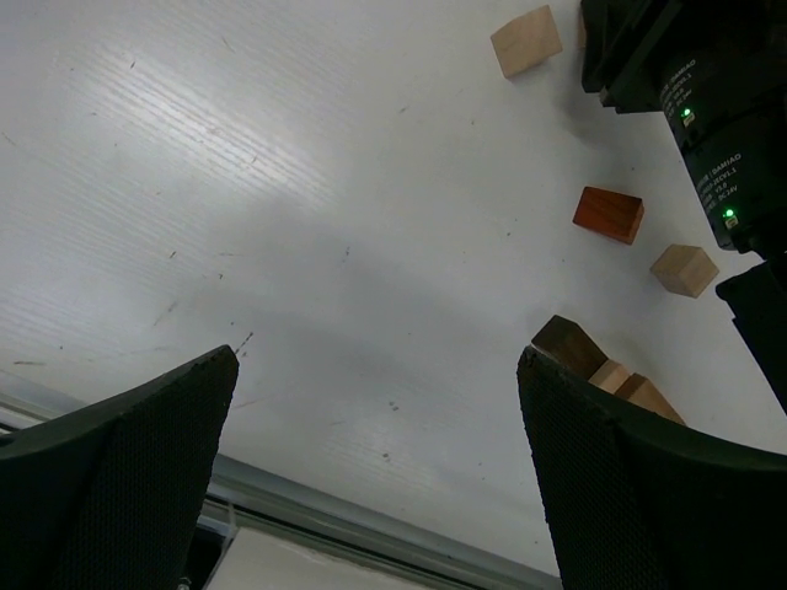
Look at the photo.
<question>The gripper needs to line up with the brown block at (529, 39); what side-to-side move does that take?</question>
<answer>right by 9.1 cm</answer>
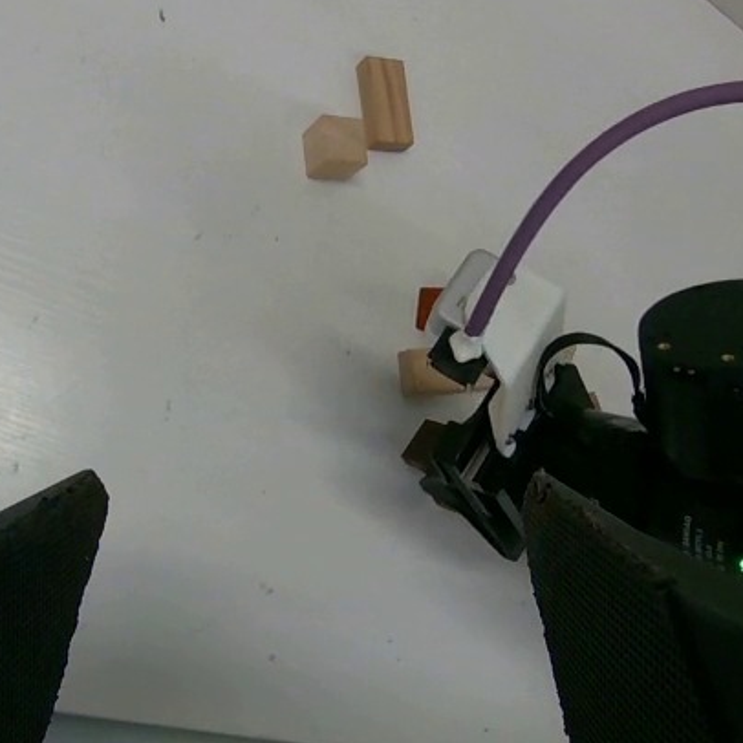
<question>The gripper needs to line up with the brown block at (381, 75); what side-to-side move does that take?</question>
<answer>right by 3.1 cm</answer>
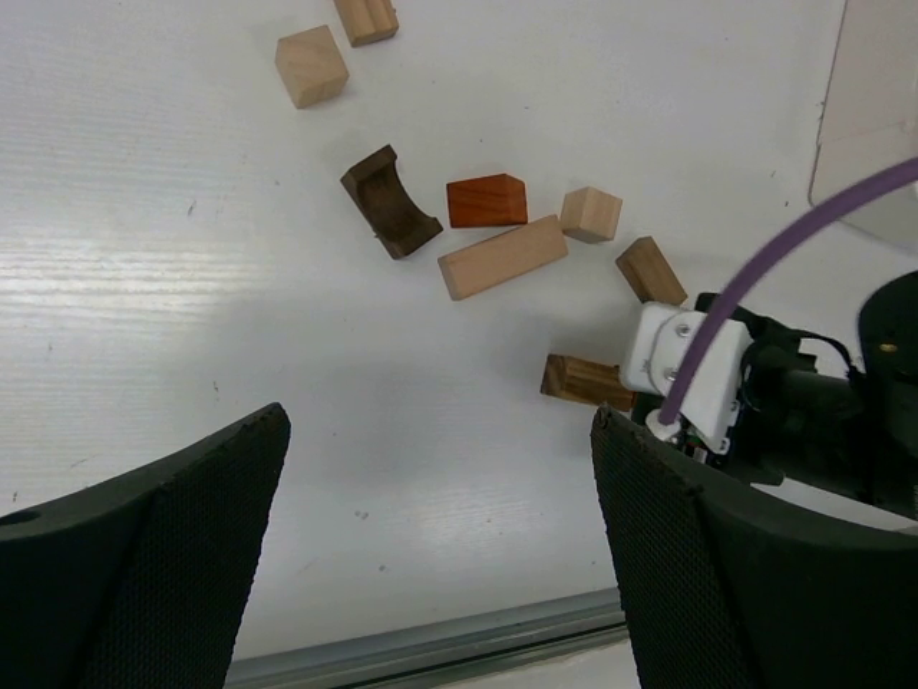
<question>The gripper needs to line up with the dark brown block at (403, 228); what side-to-side move does that take?</question>
<answer>left by 2.9 cm</answer>
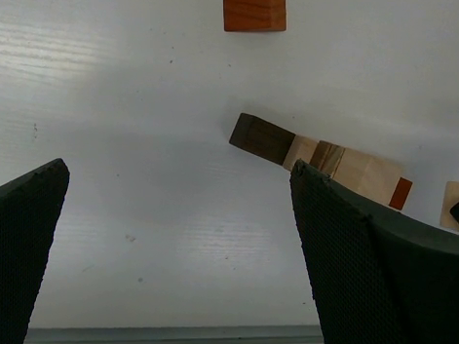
<question>The gripper needs to line up with the reddish-brown block at (253, 11); what side-to-side move does that take?</question>
<answer>right by 5.5 cm</answer>
